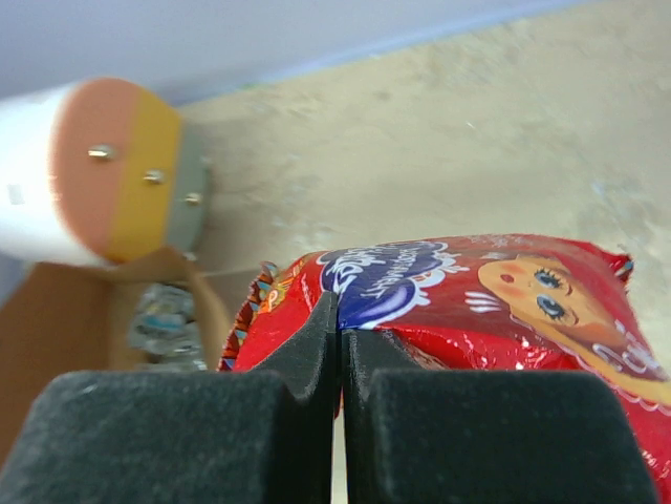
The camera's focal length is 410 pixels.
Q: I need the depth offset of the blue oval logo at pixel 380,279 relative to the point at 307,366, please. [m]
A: 0.056 m
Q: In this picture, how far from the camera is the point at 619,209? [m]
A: 0.465 m
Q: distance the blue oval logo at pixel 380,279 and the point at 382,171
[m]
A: 0.449 m
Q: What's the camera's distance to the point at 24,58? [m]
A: 0.620 m
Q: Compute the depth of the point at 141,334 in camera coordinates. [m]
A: 0.589 m
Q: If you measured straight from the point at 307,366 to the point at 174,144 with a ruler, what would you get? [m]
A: 0.557 m
